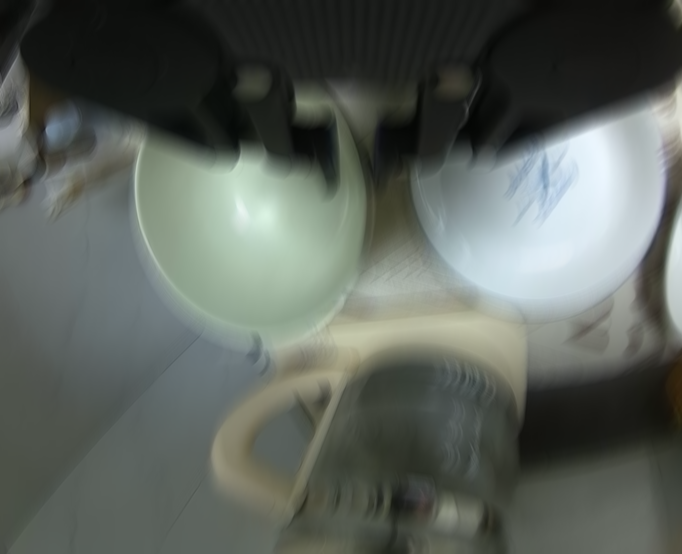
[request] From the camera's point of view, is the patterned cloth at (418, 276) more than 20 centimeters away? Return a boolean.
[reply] true
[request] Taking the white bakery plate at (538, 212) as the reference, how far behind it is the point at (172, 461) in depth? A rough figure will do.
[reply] about 27 centimeters
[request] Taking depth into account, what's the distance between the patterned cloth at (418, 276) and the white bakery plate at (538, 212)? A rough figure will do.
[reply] about 10 centimeters
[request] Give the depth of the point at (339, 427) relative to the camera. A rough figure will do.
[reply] about 21 centimeters
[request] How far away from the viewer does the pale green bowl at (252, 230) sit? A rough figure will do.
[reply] about 22 centimeters
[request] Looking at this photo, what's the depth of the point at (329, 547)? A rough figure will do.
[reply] about 13 centimeters
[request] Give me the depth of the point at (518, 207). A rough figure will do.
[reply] about 21 centimeters
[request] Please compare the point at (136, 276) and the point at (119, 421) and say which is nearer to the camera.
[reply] the point at (119, 421)
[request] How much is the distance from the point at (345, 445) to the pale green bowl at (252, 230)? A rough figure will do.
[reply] about 15 centimeters
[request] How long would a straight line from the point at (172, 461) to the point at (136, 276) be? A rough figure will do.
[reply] about 51 centimeters
